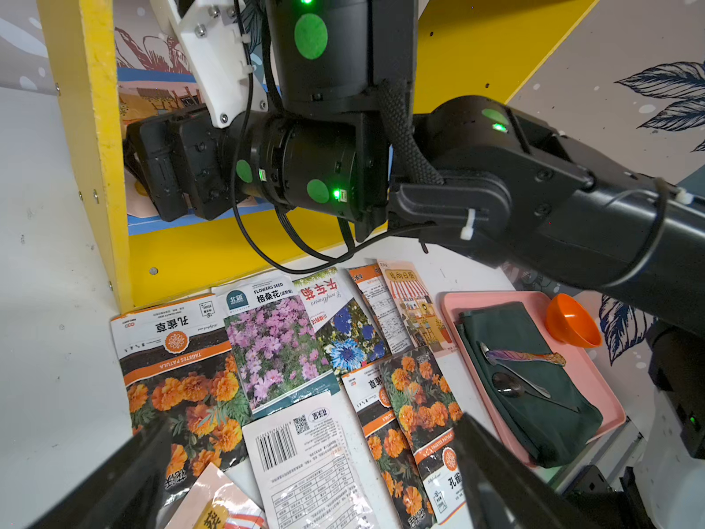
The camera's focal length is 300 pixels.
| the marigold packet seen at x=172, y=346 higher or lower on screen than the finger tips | higher |
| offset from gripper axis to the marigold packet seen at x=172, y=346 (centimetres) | left 15.2, down 13.8 |
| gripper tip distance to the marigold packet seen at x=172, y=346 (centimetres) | 27.7 |
